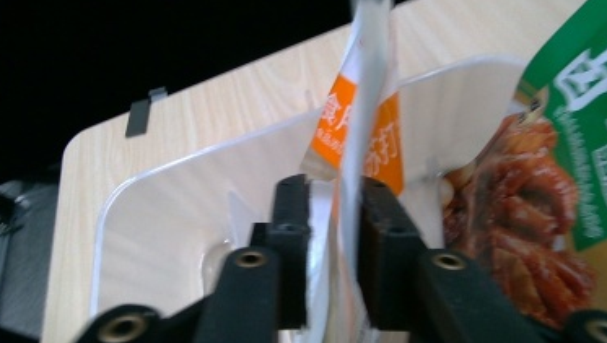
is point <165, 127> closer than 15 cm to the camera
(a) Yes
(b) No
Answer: (b)
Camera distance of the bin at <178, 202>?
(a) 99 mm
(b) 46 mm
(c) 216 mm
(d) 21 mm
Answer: (c)
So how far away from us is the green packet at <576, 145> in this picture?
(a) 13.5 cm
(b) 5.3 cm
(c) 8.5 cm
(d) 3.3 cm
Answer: (a)
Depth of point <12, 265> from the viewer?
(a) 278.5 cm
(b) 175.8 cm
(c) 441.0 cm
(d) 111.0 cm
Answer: (d)
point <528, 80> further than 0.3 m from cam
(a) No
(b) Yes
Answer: (a)
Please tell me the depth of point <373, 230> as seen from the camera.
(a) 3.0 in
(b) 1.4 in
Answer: (a)
